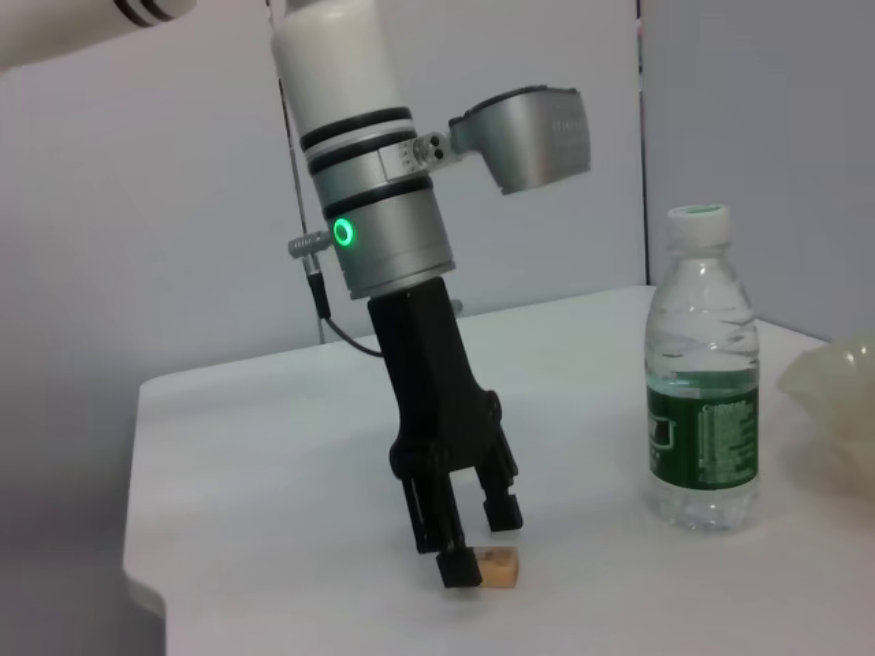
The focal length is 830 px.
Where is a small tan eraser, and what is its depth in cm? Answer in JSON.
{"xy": [499, 566], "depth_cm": 43.3}
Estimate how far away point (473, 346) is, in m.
0.851
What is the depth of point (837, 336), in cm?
73.9
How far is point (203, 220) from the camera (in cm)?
86.5
